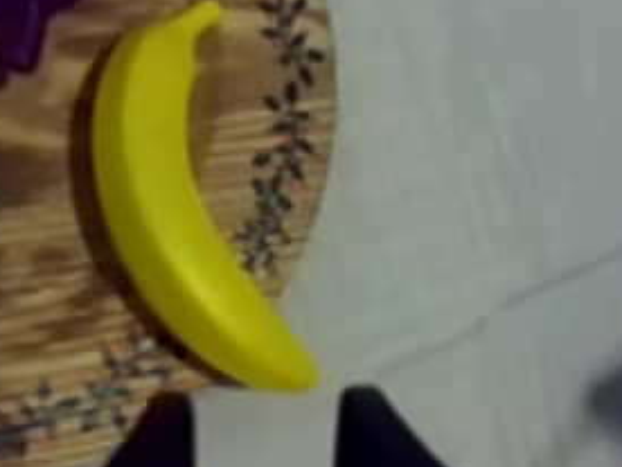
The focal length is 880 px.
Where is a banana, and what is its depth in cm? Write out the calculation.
Location: (172, 201)
Edges: (141, 27), (231, 379)
Apparent size = sqrt((231 - 141)^2 + (379 - 27)^2) = 363 px
True size: about 13.8 cm
Distance = focal length * true size / apparent size = 880 * 13.8 / 363 = 33.5 cm
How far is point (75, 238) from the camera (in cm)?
33.0
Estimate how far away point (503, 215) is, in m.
0.425
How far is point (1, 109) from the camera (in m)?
0.321
